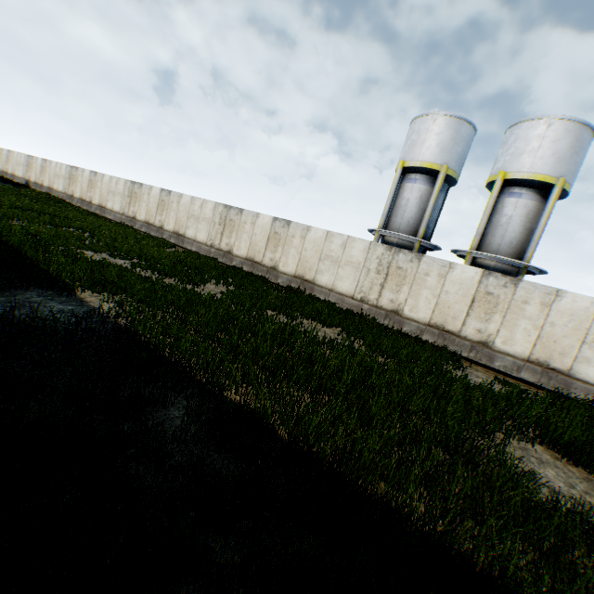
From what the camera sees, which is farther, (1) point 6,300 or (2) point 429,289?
(2) point 429,289

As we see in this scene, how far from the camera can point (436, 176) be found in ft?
61.8

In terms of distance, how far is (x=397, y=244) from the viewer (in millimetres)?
19922

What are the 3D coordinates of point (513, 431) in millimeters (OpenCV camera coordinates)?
(4475, 2769, 6133)

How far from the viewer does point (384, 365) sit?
286 inches

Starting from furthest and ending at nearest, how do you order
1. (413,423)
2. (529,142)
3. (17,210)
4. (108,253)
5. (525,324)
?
(529,142)
(17,210)
(108,253)
(525,324)
(413,423)

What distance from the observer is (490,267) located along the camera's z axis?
681 inches

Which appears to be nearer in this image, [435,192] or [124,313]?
[124,313]

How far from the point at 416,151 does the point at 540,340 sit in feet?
43.9

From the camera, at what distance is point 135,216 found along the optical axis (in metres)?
24.3

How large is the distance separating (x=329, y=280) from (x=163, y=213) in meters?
14.7

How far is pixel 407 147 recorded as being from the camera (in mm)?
19469

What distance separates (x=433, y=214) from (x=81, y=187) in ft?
104

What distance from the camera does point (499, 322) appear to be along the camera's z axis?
11836 millimetres

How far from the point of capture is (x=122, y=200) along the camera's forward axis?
25188 mm

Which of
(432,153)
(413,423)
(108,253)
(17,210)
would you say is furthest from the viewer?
(432,153)

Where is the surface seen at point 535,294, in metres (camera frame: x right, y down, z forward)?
(9.04, -0.09, 11.28)

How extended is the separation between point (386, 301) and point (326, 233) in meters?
4.74

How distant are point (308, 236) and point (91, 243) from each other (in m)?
10.1

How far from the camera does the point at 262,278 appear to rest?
16.3m

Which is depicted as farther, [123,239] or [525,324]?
[123,239]

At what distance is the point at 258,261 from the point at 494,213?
14.1 meters

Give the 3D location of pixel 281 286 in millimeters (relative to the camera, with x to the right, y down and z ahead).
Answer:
(-877, -611, 17016)
